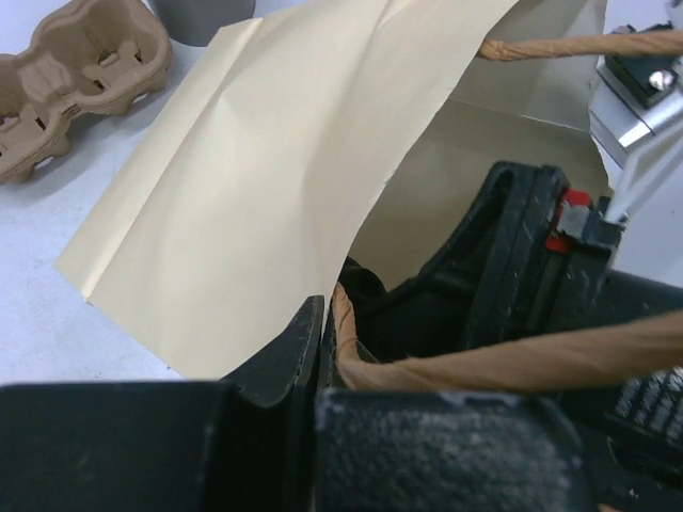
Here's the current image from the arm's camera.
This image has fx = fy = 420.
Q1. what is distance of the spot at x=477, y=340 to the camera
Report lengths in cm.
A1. 11.8cm

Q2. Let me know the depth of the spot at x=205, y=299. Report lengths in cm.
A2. 21.0cm

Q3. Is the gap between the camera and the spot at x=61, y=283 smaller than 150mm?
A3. nope

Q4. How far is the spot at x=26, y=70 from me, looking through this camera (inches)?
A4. 14.0in

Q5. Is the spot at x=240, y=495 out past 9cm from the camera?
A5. nope

